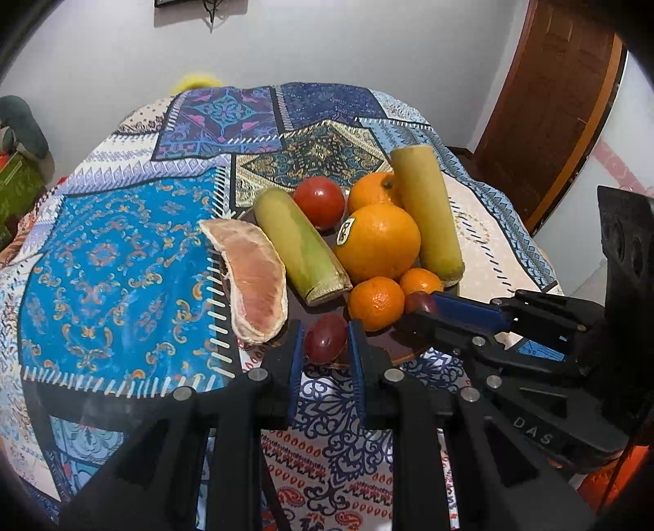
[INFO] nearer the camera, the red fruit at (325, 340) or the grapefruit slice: the red fruit
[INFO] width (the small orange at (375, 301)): 1.4 inches
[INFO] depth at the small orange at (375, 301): 5.8 inches
